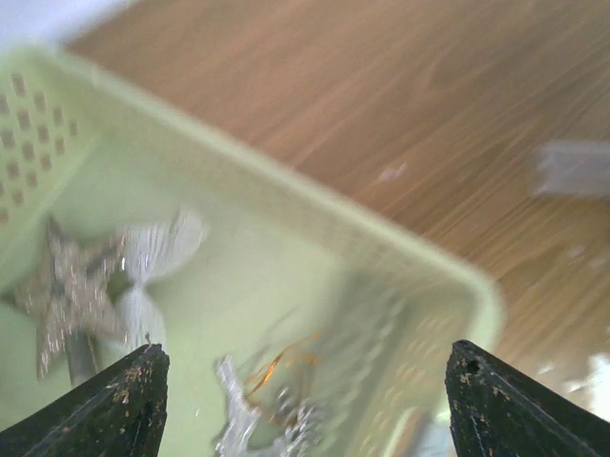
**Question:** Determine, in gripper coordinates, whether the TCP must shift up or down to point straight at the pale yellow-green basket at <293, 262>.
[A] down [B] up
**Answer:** A

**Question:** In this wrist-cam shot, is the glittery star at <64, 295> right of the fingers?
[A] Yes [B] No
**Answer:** B

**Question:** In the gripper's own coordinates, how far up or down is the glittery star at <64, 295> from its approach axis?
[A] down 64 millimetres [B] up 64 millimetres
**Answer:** A

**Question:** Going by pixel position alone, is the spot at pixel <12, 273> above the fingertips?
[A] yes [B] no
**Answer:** A

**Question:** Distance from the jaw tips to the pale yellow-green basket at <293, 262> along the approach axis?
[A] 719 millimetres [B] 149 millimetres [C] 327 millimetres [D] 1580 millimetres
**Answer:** B

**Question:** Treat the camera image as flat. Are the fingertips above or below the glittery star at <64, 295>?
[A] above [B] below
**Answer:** B

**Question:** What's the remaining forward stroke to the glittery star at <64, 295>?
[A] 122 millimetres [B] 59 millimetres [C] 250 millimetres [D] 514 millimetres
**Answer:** A

